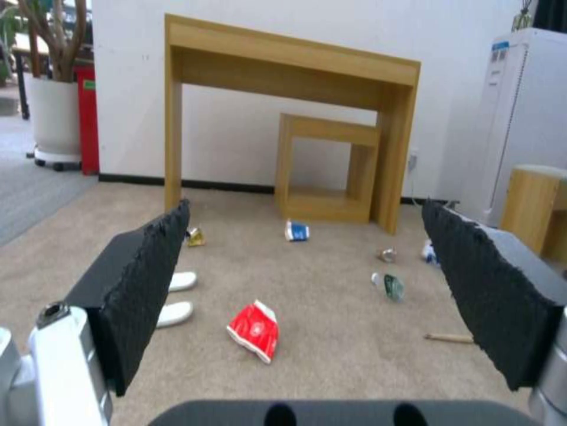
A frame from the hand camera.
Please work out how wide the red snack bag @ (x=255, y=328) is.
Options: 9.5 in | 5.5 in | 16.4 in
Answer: 5.5 in
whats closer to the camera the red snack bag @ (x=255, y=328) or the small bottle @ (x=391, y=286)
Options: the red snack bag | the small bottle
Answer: the red snack bag
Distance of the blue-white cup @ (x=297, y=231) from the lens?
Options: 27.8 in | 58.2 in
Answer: 58.2 in
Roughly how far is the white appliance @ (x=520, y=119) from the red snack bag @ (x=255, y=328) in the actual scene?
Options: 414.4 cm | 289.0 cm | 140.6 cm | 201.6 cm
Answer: 201.6 cm
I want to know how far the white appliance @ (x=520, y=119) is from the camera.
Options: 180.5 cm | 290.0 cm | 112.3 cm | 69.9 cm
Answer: 180.5 cm
